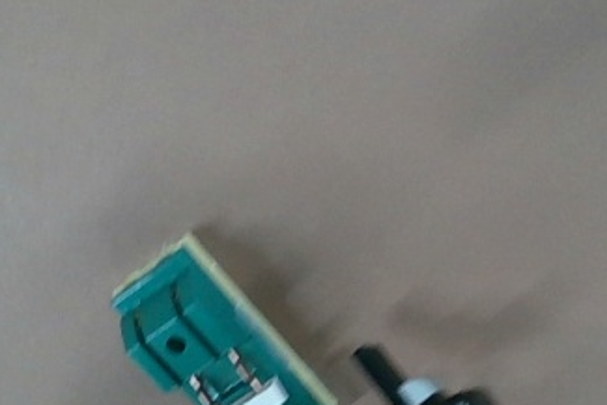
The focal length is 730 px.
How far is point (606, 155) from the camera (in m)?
0.339
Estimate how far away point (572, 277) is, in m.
0.358
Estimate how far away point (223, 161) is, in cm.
33.2
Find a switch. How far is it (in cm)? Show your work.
Position in the image: (223, 351)
Edge pixels: (187, 396), (270, 323)
Apparent span = sqrt((270 - 187)^2 + (396 - 323)^2) = 111 px
True span: about 5.1 cm
Depth = focal length * true span / apparent span = 730 * 5.1 / 111 = 33.5 cm
